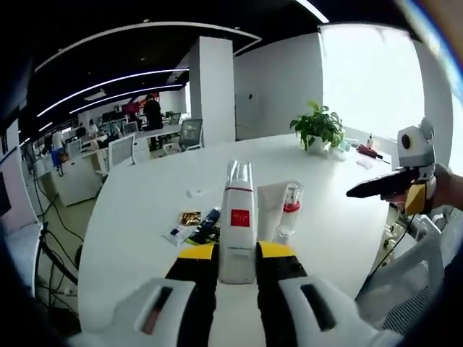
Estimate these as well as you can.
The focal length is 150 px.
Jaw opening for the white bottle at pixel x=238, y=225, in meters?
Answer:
A grasp on the white bottle at pixel x=238, y=225 requires a jaw opening of about 0.03 m.
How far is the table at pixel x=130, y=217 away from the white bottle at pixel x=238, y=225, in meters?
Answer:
The vector from the table at pixel x=130, y=217 to the white bottle at pixel x=238, y=225 has a length of 0.49 m.
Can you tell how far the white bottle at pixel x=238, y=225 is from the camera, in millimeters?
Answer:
The range from the camera to the white bottle at pixel x=238, y=225 is 110 mm.
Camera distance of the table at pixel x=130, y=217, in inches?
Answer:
The table at pixel x=130, y=217 is at a depth of 17 in.
